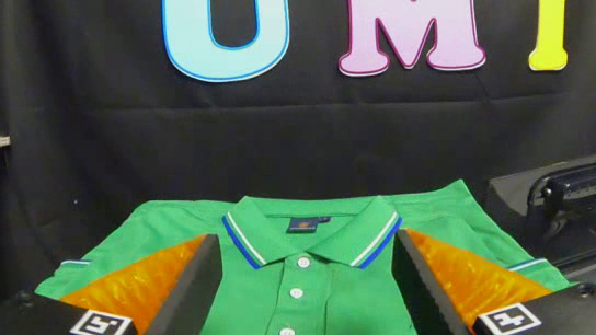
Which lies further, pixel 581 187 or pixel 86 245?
pixel 86 245

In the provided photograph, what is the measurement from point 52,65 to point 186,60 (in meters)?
0.398

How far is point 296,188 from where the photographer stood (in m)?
0.860

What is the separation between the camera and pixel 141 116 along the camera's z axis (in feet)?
2.625

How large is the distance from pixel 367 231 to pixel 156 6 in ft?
2.390

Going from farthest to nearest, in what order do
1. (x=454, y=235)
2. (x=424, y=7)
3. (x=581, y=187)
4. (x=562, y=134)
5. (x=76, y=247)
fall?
1. (x=76, y=247)
2. (x=562, y=134)
3. (x=424, y=7)
4. (x=581, y=187)
5. (x=454, y=235)

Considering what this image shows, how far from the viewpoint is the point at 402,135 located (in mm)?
809

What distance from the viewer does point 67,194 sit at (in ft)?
2.867

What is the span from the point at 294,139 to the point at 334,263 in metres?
0.557

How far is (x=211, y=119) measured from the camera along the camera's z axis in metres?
0.801

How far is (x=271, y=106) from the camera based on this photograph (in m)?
0.788

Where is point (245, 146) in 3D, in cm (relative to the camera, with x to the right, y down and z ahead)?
(-12.0, -5.4, 82.4)

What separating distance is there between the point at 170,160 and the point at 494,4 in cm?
91.1

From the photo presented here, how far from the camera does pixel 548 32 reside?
2.323 feet

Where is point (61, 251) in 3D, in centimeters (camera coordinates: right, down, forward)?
(-71.6, 34.4, 91.3)

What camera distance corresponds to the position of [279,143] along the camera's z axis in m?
0.820

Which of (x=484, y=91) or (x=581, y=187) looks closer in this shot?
(x=581, y=187)

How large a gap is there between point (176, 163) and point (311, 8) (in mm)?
527

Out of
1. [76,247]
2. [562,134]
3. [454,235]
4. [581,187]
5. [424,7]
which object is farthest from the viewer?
[76,247]

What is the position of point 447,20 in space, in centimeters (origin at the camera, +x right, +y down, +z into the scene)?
(35.0, -37.5, 71.0)

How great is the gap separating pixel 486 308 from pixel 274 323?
174 mm

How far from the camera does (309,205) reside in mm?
381

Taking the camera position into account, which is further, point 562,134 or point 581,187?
point 562,134
